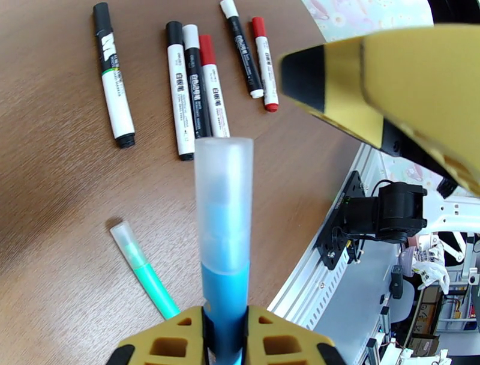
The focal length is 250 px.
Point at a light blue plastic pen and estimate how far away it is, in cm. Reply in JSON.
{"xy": [224, 160], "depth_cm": 5.8}
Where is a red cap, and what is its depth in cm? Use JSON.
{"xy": [207, 54], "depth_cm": 22.7}
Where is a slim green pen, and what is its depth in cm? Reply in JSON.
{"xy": [122, 233], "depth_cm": 17.4}
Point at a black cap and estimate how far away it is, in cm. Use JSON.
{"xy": [174, 27], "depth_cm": 20.4}
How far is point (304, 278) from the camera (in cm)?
32.5
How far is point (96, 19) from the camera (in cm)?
15.7
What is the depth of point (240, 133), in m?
0.266
